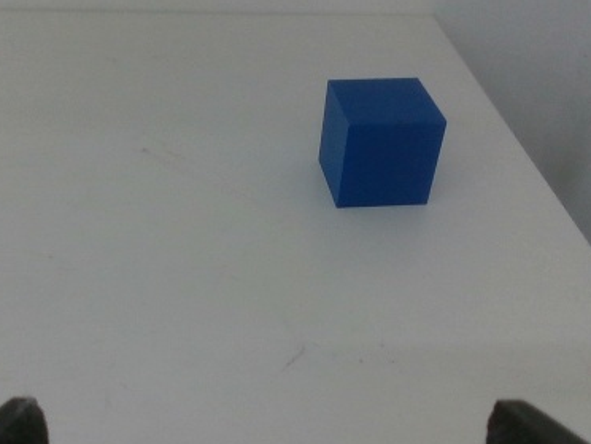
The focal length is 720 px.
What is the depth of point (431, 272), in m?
0.347
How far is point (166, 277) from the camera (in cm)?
33.9
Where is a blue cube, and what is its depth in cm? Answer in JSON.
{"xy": [382, 137], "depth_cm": 35.7}
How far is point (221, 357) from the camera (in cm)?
30.0
